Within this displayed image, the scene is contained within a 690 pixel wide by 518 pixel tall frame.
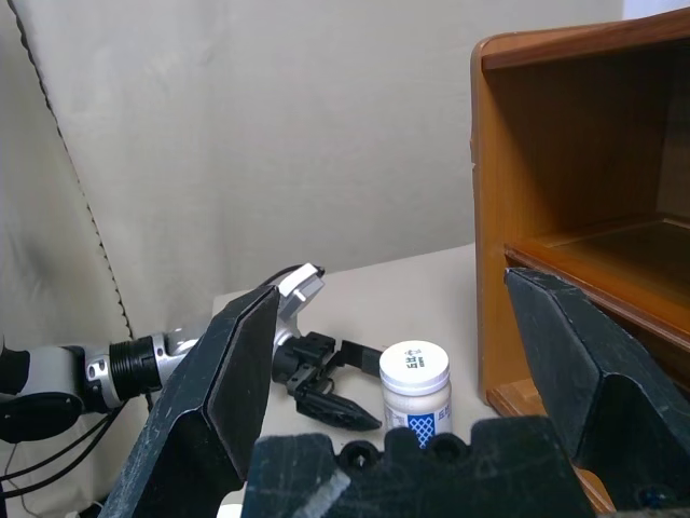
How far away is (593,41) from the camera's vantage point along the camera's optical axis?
228 millimetres

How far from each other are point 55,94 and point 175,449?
76.1cm

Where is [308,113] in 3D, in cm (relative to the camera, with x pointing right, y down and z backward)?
(-5.4, -25.2, -71.6)

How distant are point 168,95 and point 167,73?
0.106 feet

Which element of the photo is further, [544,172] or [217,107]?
[217,107]

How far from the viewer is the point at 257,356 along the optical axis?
0.09m

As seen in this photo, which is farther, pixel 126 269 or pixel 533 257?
pixel 126 269

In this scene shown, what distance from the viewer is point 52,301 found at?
68.0 cm

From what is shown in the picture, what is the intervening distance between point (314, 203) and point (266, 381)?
0.69 meters

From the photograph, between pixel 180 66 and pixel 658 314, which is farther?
pixel 180 66

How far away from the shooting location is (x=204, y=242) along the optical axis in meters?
0.76

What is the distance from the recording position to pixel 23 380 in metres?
0.33

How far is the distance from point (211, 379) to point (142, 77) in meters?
0.72

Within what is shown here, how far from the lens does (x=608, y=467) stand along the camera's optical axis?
0.233 feet

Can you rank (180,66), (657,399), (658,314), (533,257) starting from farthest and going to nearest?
1. (180,66)
2. (533,257)
3. (658,314)
4. (657,399)

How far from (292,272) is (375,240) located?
434mm

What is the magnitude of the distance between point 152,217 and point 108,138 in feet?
0.47

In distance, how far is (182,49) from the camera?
0.65m

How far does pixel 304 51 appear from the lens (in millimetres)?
681

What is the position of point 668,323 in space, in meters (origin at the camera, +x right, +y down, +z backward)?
(0.179, 0.034, -0.225)

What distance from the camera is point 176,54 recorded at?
0.65m

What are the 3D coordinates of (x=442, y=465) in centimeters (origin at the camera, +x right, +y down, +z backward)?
(1.4, 2.9, -5.8)

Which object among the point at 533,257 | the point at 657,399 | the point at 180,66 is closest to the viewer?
the point at 657,399
